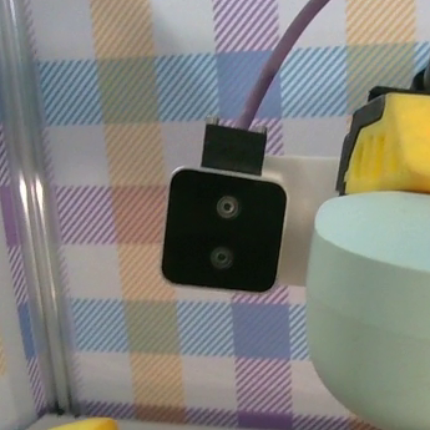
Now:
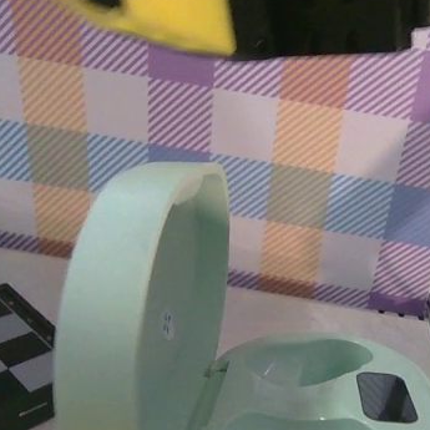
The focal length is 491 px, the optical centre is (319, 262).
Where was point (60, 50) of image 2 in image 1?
[152, 233]
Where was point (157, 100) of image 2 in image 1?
hidden
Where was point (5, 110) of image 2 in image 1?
[106, 291]
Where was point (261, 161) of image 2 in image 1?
hidden
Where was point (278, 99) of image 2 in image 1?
hidden
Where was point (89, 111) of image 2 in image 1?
hidden
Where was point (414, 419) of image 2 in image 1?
moved
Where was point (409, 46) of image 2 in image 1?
moved
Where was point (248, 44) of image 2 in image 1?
moved
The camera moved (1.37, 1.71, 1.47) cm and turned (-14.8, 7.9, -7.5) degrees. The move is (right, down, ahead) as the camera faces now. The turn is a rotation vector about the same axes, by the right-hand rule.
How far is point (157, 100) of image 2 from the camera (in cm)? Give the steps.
In image 1: hidden, so can't triangulate
Estimated depth: about 65.9 cm
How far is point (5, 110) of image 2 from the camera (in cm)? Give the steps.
In image 1: (106, 291)
Lens distortion: too large to triangulate
Estimated depth: about 67.6 cm
